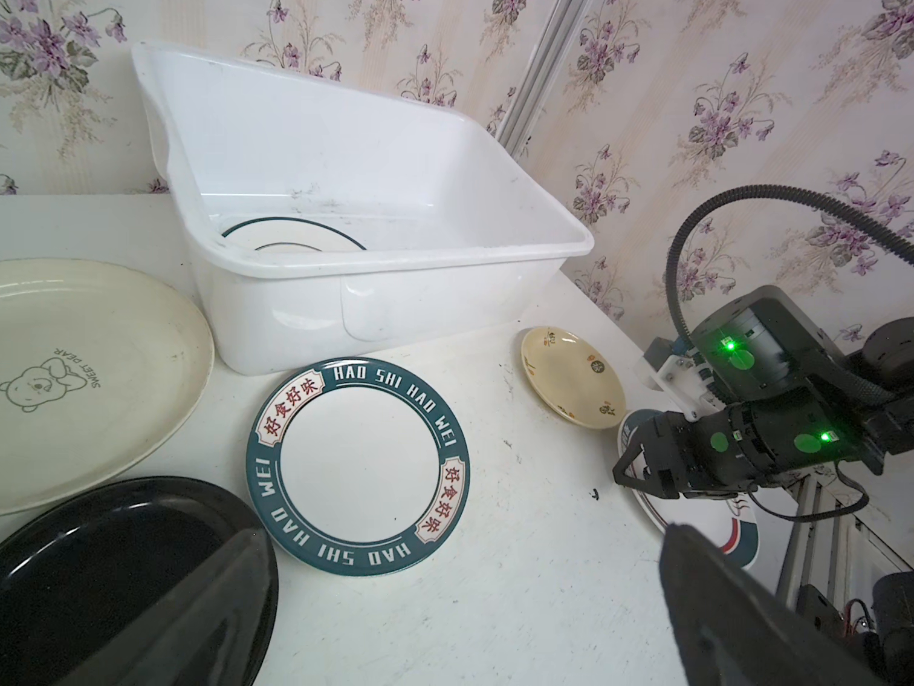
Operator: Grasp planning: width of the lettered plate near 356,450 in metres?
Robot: Approx. 0.177m
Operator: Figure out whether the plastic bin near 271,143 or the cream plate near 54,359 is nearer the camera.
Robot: The cream plate
